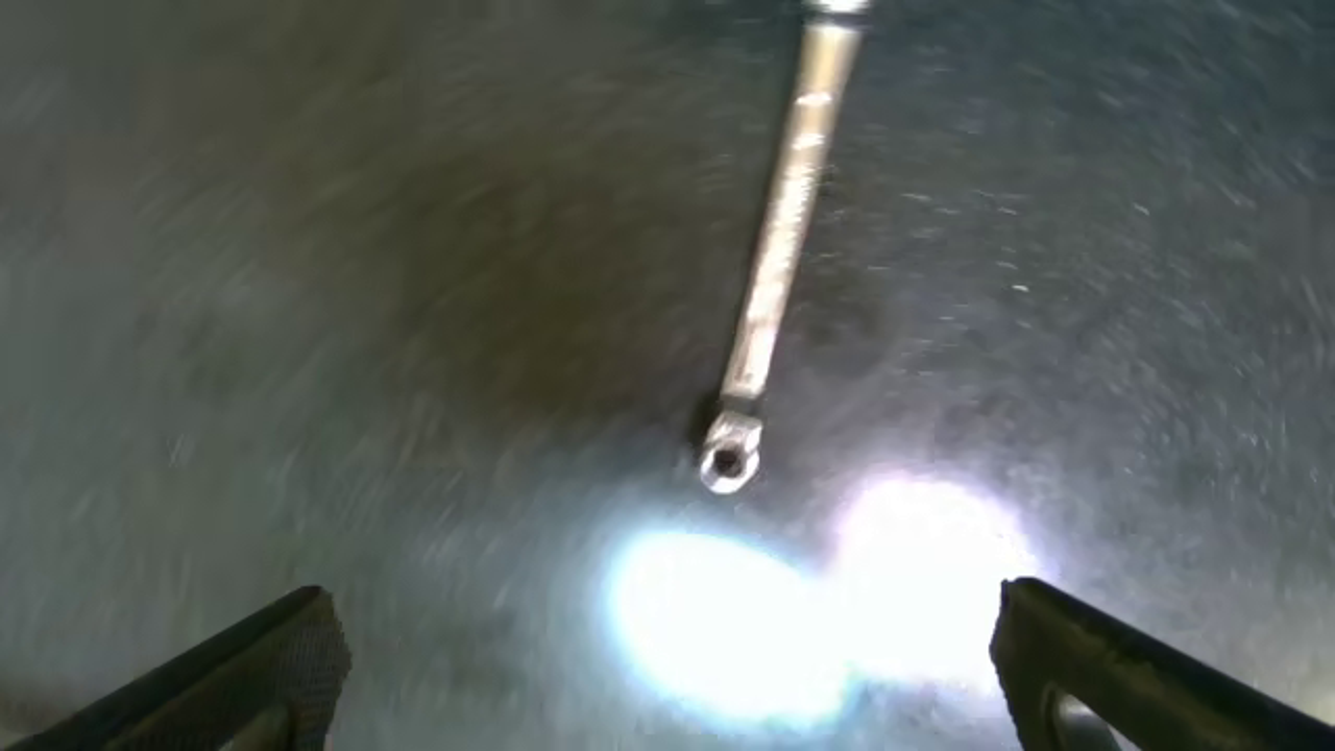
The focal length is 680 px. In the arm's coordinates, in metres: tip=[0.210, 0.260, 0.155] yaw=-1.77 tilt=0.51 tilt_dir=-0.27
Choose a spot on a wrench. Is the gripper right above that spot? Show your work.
Wrench: at (731, 455)
Where the gripper would land: (664, 490)
Gap right in the picture ≈ 0.023 m
Gap up in the picture ≈ 0.014 m
Picture right, in the arm's axes = (cos(yaw), sin(yaw)) = (cos(-1.77), sin(-1.77)) = (-0.198, -0.980)
Picture up, in the arm's axes = (-sin(yaw), cos(yaw)) = (0.980, -0.198)
Move = gap right × picture right + gap up × picture up = 0.023 × (-0.198, -0.980) + 0.014 × (0.980, -0.198) = (0.009, -0.025) m
Target = tip + move = (0.210, 0.260) + (0.009, -0.025) = (0.219, 0.235) m
Length of the move = √(0.009² + (-0.025)²) = 0.027 m
Lined up (within 0.02 m)? 0.027 ≥ 0.02, so no
